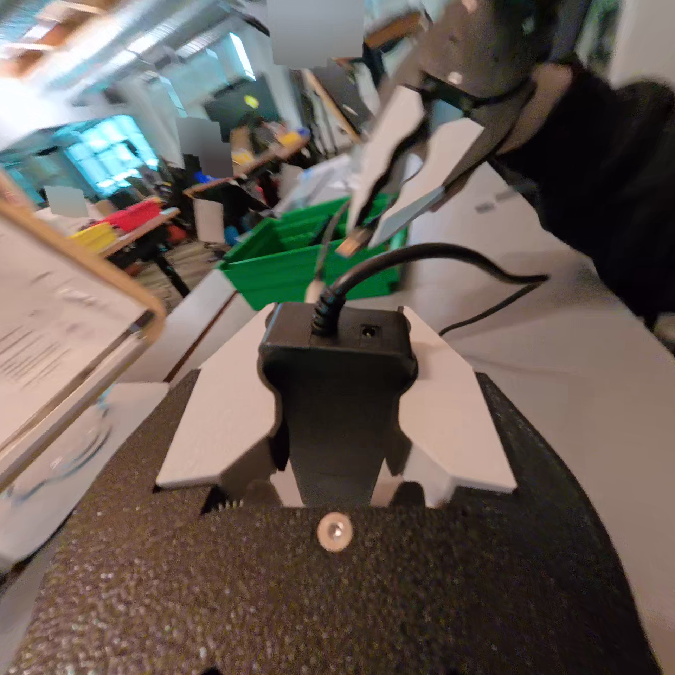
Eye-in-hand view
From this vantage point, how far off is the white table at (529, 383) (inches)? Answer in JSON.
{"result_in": 10.0}

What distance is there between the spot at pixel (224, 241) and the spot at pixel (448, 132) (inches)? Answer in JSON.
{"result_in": 141.6}

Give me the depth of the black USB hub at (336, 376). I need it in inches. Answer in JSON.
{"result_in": 3.4}

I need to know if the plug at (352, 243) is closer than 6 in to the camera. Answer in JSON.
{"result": false}

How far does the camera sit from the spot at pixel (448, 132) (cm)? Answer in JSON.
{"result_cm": 19.2}

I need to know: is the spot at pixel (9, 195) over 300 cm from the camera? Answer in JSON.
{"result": true}

